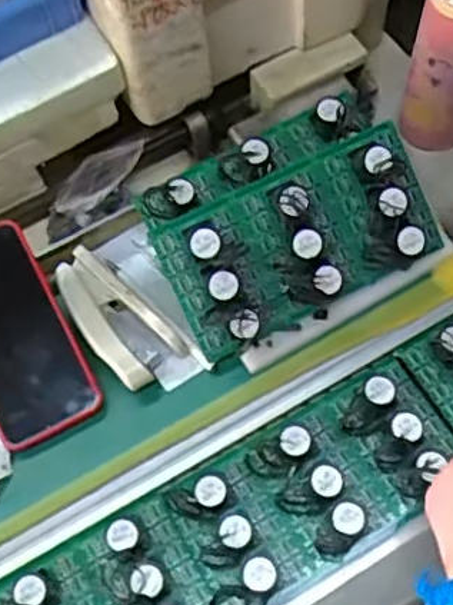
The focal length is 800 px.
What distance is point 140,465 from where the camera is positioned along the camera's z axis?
0.571 metres

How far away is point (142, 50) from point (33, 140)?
0.408ft

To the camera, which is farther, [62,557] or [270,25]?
[270,25]

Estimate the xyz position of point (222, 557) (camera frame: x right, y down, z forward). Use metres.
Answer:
(-0.003, 0.171, 0.544)

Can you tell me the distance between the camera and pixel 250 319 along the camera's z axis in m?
0.552

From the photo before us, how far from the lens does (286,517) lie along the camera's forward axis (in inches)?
21.81

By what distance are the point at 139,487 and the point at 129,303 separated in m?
0.133

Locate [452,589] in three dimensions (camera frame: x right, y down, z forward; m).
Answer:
(0.116, 0.148, 0.419)

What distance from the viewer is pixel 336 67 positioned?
752mm

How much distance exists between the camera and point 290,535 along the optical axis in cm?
55.1

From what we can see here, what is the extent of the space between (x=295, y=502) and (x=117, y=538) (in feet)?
0.405

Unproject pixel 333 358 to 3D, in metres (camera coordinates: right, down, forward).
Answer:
(0.080, 0.041, 0.598)

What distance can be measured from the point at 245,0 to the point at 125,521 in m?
0.442

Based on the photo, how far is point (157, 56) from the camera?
0.671 meters

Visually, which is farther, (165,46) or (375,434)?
(165,46)

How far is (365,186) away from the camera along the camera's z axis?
1.936 feet

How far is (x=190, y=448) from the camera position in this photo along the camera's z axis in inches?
22.55

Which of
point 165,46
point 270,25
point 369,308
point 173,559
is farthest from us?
point 270,25

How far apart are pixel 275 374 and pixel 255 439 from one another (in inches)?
1.96

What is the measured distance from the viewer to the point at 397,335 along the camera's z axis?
608mm

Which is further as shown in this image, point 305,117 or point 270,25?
point 270,25

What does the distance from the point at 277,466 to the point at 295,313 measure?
0.368 ft

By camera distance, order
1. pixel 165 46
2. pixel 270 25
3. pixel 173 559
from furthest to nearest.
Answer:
1. pixel 270 25
2. pixel 165 46
3. pixel 173 559
